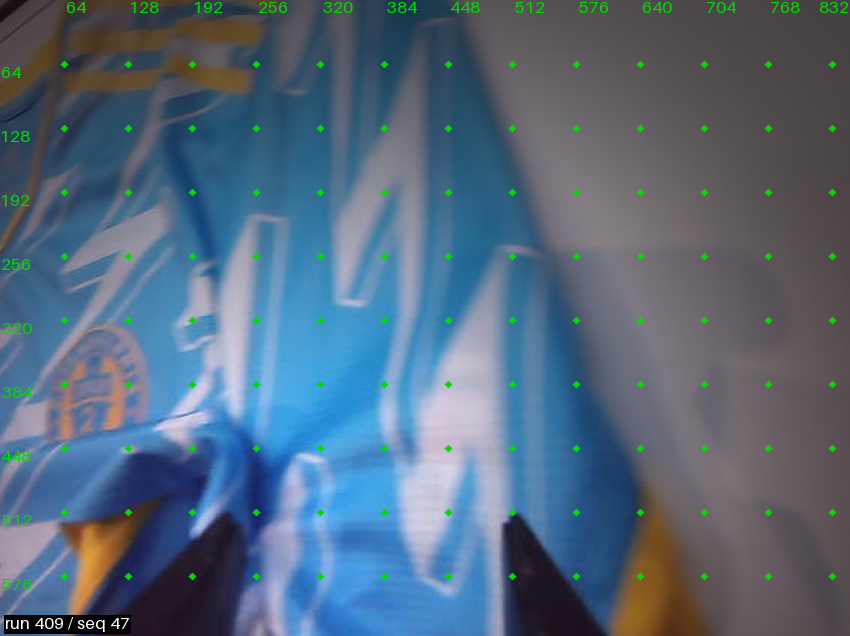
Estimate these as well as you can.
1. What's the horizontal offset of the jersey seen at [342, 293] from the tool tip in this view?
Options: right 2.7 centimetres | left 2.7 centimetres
left 2.7 centimetres
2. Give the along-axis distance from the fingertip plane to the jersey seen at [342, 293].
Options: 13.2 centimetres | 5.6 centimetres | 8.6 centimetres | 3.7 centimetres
13.2 centimetres
